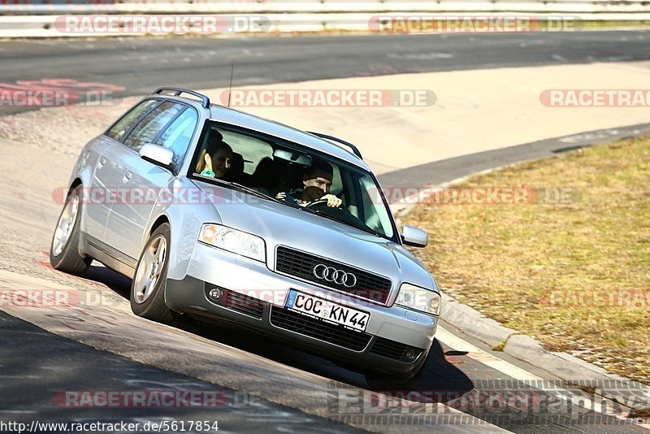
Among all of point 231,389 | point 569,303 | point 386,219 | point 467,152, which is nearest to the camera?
point 231,389

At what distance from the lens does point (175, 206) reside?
584 inches

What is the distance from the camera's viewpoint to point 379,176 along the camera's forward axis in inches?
1442

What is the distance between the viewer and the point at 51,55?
48.1 m

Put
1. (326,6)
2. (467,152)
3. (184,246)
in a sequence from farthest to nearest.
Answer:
(326,6) → (467,152) → (184,246)

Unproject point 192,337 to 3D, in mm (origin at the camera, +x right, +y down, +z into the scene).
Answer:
(-895, 813, 14484)

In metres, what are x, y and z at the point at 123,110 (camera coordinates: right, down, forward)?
(-3.65, -1.92, 38.81)

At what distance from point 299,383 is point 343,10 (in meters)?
56.5

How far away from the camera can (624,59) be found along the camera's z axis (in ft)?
213

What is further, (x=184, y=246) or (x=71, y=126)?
(x=71, y=126)

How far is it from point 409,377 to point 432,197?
1826 centimetres

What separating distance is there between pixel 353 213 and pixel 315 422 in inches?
217

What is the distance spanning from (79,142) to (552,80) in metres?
24.3

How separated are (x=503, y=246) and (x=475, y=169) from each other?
1217 centimetres

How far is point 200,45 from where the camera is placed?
186 feet

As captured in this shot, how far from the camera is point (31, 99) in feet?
125

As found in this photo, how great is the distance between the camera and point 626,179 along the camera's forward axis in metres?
35.7

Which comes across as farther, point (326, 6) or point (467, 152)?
point (326, 6)

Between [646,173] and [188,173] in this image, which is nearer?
[188,173]

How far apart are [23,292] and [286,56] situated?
41.0 m

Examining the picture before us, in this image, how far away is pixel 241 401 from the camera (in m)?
11.5

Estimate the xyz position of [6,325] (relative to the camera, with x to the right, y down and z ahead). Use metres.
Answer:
(-1.90, 0.65, 12.81)

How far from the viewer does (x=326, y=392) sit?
511 inches
